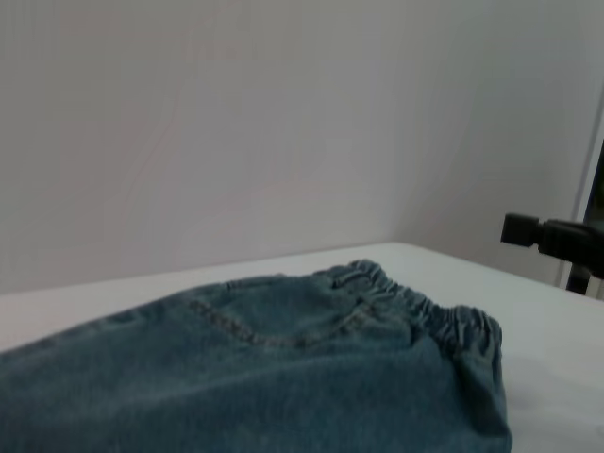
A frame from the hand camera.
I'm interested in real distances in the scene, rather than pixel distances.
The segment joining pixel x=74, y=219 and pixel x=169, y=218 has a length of 80 mm.
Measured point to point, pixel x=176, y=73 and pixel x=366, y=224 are 326 mm apart.
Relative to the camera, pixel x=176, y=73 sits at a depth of 470 mm.
